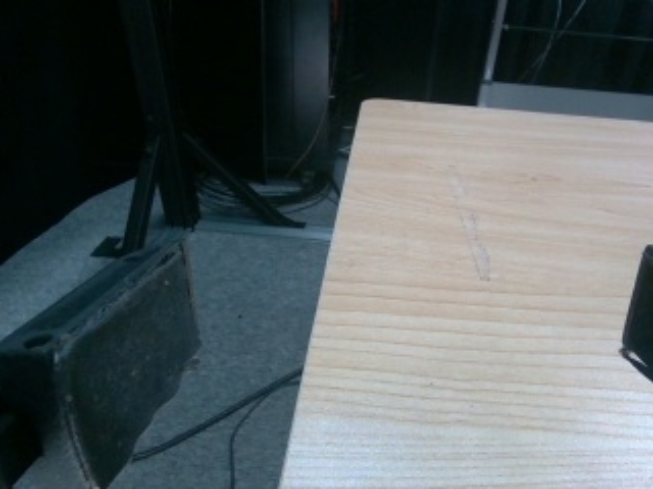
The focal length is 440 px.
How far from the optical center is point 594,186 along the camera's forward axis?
0.327 metres

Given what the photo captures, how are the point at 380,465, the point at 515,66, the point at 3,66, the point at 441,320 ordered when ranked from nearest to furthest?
the point at 380,465
the point at 441,320
the point at 3,66
the point at 515,66

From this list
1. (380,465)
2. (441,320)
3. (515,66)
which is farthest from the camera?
(515,66)

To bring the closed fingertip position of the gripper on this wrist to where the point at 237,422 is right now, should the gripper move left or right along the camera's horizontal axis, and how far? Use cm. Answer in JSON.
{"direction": "left", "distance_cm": 18.6}

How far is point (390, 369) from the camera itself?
0.620ft

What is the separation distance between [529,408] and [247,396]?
2.575 ft

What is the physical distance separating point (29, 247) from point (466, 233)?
4.362 ft

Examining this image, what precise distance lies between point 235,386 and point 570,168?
0.761 m

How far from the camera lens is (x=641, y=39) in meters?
1.322

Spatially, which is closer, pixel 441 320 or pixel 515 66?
pixel 441 320

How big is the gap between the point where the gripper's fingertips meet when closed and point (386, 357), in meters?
0.094

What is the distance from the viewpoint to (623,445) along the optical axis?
0.527ft

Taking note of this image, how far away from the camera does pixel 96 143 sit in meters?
1.408

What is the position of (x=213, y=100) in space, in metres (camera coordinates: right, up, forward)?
(-0.341, 0.438, 1.376)

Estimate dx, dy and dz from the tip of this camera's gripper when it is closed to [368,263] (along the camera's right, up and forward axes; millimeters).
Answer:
(3, -4, 137)

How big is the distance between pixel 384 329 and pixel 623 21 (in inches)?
64.34

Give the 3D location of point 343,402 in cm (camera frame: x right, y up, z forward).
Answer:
(0.7, -6.4, 17.8)

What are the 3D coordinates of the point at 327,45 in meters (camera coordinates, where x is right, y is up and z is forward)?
(0.005, 0.553, 1.228)

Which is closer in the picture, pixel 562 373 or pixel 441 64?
pixel 562 373

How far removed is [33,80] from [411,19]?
1.093 m

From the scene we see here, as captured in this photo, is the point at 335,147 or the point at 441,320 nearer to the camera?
the point at 441,320

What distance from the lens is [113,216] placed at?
1405mm

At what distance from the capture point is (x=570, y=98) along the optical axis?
4.375 ft

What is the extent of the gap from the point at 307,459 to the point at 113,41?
1471 mm

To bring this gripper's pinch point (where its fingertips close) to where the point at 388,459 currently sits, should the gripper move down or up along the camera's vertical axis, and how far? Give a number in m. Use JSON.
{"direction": "down", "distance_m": 0.071}

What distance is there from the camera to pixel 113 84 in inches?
54.17

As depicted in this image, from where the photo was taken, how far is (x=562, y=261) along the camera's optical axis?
25.0 centimetres
